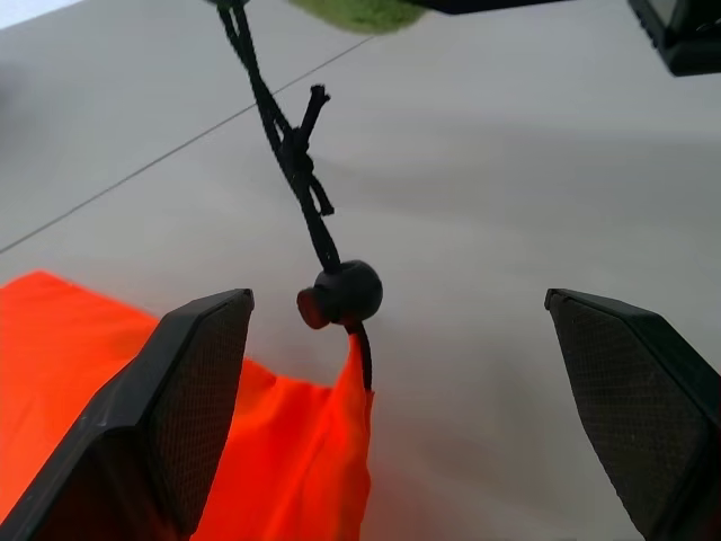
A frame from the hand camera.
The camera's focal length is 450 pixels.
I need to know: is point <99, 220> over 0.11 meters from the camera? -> yes
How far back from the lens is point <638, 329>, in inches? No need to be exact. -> 3
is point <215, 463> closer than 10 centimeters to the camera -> yes
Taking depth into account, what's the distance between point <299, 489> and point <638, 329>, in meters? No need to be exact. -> 0.09
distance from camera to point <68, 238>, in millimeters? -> 237
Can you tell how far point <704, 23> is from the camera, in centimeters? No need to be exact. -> 9
